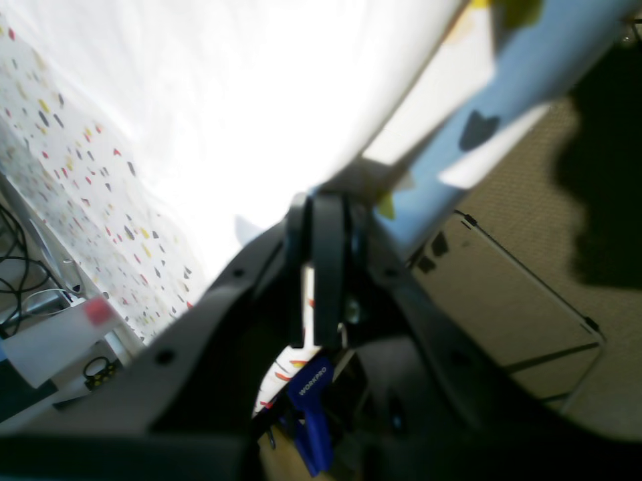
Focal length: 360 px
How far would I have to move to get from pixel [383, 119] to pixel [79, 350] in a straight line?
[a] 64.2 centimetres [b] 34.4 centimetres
a
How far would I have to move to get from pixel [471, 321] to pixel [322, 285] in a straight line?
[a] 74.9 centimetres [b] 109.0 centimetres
b
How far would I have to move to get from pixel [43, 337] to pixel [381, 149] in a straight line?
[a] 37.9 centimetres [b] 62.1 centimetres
b
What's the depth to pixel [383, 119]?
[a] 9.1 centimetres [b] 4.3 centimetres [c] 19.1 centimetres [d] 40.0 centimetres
a
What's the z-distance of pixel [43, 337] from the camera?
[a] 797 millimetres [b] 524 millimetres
b
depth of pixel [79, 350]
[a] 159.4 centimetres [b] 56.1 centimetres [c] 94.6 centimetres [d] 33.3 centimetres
b
